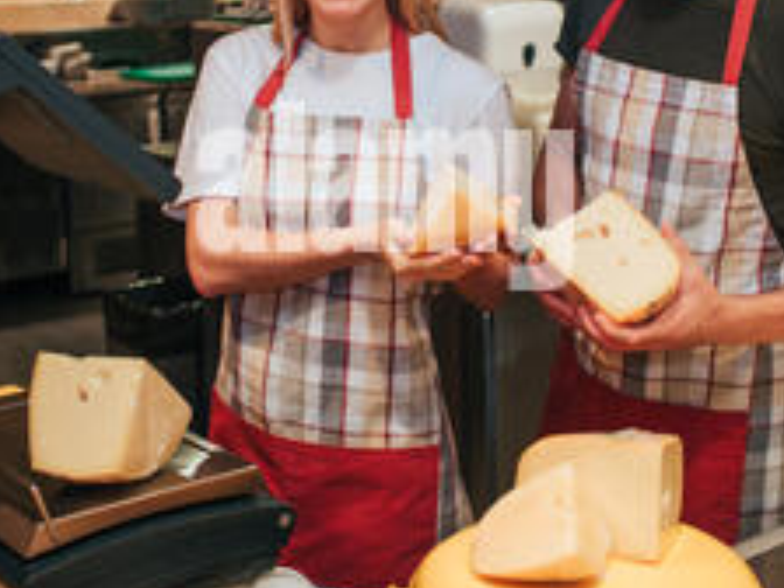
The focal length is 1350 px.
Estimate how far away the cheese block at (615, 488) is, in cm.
116.6
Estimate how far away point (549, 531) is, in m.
1.07
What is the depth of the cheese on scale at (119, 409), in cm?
122.0
